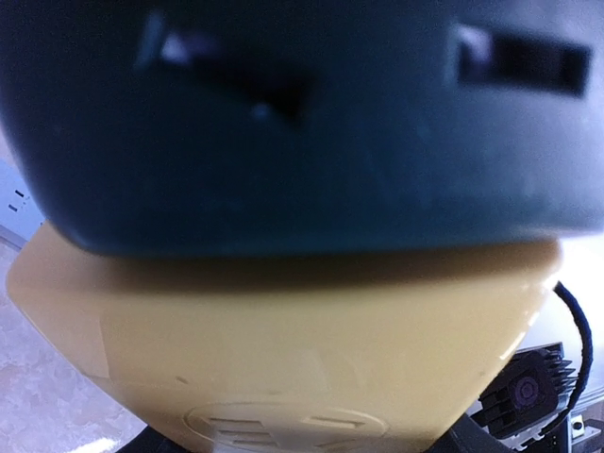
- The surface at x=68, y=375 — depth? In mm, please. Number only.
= 201
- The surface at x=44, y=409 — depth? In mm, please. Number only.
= 170
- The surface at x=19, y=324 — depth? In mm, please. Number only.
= 176
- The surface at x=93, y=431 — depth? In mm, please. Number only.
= 201
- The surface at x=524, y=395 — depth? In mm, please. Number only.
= 122
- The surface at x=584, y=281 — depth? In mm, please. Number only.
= 594
